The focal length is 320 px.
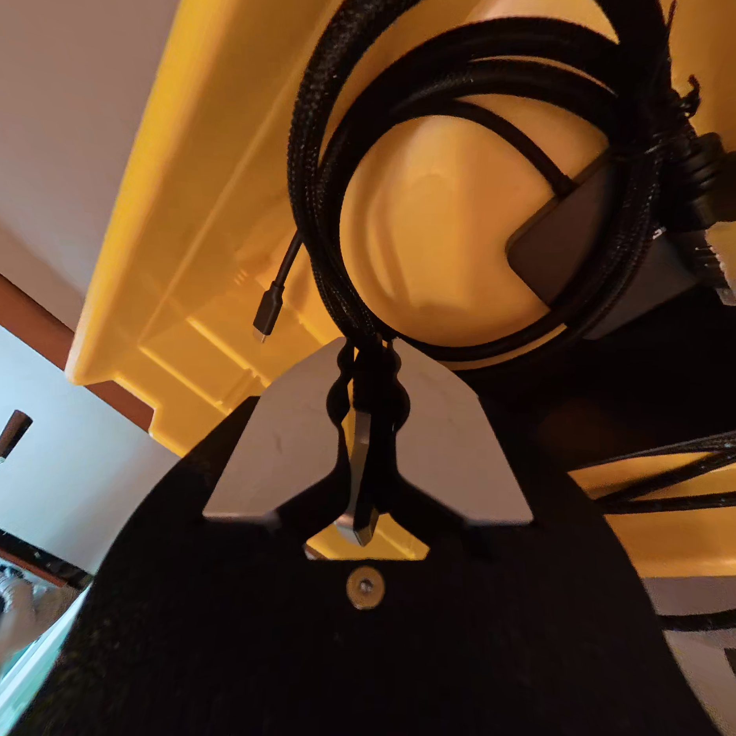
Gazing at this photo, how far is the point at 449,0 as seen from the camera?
0.319 feet

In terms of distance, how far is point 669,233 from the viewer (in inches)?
4.41

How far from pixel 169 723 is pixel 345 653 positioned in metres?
0.021

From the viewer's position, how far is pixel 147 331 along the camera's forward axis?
0.130m

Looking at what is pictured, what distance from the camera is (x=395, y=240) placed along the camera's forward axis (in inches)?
6.12

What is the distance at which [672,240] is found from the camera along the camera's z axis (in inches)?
4.53

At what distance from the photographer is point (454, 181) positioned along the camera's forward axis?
0.134 metres

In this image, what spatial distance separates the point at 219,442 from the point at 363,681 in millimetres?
57

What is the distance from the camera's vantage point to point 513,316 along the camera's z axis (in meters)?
0.163

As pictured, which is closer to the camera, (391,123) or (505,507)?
(505,507)

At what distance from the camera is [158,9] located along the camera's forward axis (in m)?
0.127

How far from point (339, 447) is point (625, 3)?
0.120 m

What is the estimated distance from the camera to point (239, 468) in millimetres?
72

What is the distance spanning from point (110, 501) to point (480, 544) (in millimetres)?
603

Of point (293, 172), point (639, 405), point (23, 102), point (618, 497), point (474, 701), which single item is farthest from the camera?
point (618, 497)

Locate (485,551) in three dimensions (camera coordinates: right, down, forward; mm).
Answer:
(23, 35, 61)

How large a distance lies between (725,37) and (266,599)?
0.525ft

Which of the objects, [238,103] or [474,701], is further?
[238,103]

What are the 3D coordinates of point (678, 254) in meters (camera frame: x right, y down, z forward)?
(0.115, -0.042, 0.118)

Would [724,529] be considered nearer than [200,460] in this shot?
No

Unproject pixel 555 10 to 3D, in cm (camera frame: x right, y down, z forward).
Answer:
(5.9, -11.3, 10.1)

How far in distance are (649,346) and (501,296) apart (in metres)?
0.061

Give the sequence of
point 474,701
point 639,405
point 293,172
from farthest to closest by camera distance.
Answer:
point 639,405 > point 293,172 > point 474,701
